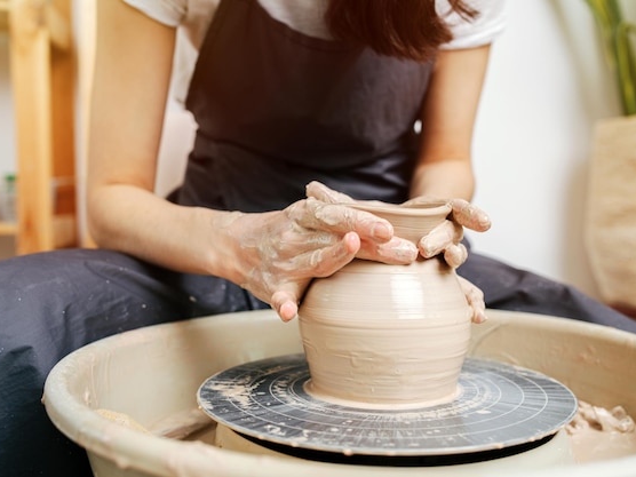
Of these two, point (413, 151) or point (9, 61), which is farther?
point (9, 61)

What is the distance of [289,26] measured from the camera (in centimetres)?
119

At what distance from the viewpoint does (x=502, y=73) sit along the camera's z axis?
7.34 feet

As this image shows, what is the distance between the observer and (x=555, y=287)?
1.16 meters

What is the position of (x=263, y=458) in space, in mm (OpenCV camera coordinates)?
(-37, 151, 477)

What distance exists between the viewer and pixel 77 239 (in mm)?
2437

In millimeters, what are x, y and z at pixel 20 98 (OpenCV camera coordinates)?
(-891, -417, 2078)

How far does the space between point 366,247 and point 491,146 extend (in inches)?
64.3

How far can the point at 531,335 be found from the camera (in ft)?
3.44

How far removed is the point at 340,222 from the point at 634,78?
5.90 ft

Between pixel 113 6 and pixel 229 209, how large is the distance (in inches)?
16.6

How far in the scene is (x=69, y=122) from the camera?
2.39 m

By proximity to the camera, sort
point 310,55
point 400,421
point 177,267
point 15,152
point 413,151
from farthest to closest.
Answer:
point 15,152
point 413,151
point 310,55
point 177,267
point 400,421

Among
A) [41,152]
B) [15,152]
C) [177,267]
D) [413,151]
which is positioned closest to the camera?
[177,267]

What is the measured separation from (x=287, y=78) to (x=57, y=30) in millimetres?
1295

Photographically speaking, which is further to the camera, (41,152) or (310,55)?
(41,152)

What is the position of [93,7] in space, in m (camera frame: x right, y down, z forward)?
(-0.72, -0.74, 2.21)

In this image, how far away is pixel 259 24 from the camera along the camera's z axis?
1.19 metres

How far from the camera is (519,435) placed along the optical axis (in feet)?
2.17

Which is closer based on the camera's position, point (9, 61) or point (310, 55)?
point (310, 55)

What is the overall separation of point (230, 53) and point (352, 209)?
0.64 metres

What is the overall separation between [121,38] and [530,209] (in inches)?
61.9

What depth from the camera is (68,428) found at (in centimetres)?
57
